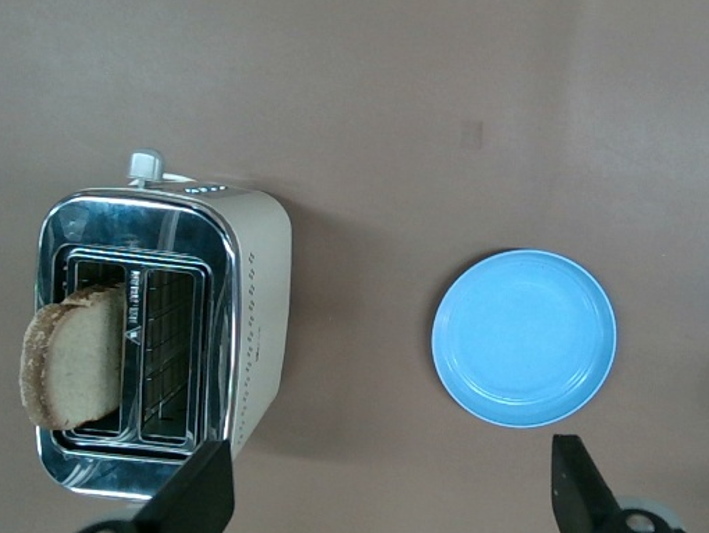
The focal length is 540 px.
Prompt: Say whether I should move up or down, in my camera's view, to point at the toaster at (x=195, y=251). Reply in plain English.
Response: Judging by the wrist camera, the tool tip reaches alignment with the toaster at (x=195, y=251) by moving up.

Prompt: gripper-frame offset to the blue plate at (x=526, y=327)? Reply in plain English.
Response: The hand-frame displacement from the fingertips to the blue plate at (x=526, y=327) is 11.5 centimetres right, 6.9 centimetres down and 42.6 centimetres forward.

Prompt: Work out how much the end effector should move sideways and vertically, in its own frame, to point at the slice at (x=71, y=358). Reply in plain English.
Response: The alignment correction needed for the slice at (x=71, y=358) in the gripper's frame is 24.7 centimetres left and 4.0 centimetres down.

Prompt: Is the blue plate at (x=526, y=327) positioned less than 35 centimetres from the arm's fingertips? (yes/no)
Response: no

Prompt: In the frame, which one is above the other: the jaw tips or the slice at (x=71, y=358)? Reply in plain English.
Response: In the frame, the slice at (x=71, y=358) is above the jaw tips.

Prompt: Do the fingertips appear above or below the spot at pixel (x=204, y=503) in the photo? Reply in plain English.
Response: The fingertips appear above the spot at pixel (x=204, y=503) in the photo.

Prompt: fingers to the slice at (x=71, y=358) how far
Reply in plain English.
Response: The distance separating the slice at (x=71, y=358) from the fingertips is 33.0 centimetres.

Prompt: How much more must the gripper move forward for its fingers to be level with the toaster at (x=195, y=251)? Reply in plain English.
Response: The toaster at (x=195, y=251) lies ahead of the gripper tips, along the gripper axis, by 23.9 centimetres.

